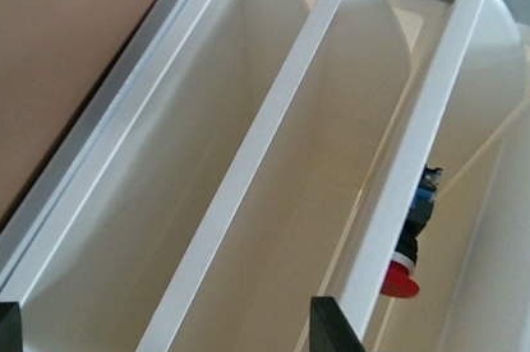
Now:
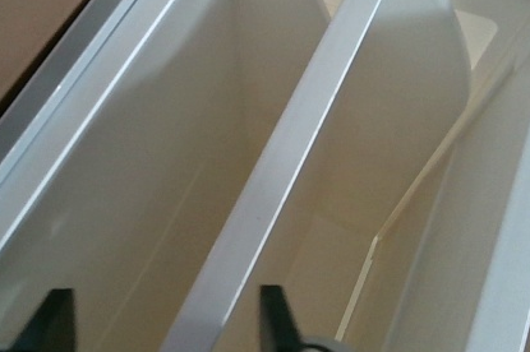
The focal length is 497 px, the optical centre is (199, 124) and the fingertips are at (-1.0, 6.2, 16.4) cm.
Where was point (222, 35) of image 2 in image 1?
[234, 28]
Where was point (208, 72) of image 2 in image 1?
[224, 55]
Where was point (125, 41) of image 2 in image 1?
[169, 46]
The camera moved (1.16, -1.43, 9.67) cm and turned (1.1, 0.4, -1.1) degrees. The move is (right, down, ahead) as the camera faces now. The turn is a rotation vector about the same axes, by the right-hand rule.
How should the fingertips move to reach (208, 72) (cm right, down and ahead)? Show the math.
Match in image 1: (224, 55)
Lens distortion: small
Corrected for the turn = (224, 55) rotated by (-1.1, -0.4, 1.1) degrees = (222, 65)
Parallax in x = 222 - 208 = 14 px
Pixels from centre = 222 - 199 = 23 px
Depth = (focal length · move right - pixels from centre · move ahead) / parallax = (497 · 1.16 - 23 · 9.67) / 14 = (576.52 - 222.41) / 14 = 354.11 / 14 = 25.3 cm
Right of the camera = (x - centre x) · depth / focal length = (208 - 199) · 25.3 / 497 = 0.5 cm
Down from the camera = (y - centre y) · depth / focal length = (72 - 124) · 25.3 / 497 = -2.6 cm
From the fingertips = (right, down, depth) - fingertips = (0.5, -2.6, 25.3) - (-1.0, 6.2, 16.4) = (1.5, -8.8, 8.9) cm
Between the fingers? no
